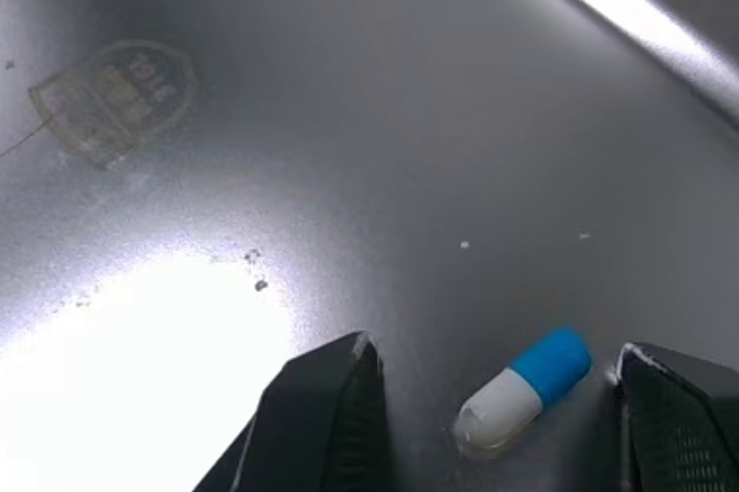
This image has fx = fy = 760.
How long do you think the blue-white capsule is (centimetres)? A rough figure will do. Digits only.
2
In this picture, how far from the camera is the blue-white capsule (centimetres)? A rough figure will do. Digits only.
10
